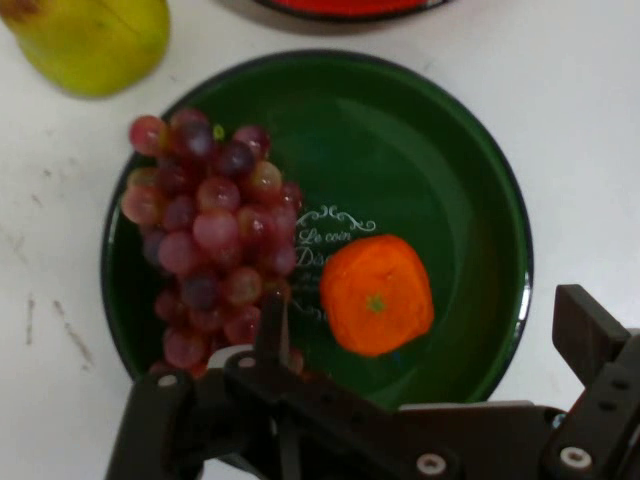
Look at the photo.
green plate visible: YES
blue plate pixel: Not in the image
